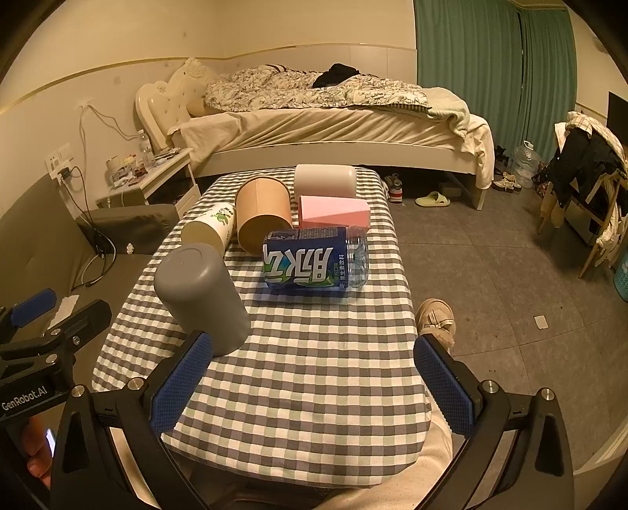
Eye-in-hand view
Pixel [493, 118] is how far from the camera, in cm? The depth is 199.1 centimeters.
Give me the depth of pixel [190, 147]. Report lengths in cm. Approximately 118.5 centimeters.
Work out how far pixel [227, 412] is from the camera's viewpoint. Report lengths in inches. Its depth is about 7.1 inches.
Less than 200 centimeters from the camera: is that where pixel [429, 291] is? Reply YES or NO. YES.
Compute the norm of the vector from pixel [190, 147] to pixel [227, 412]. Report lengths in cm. They're about 145.5 centimeters apart.
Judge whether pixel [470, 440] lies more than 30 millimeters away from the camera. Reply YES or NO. YES.
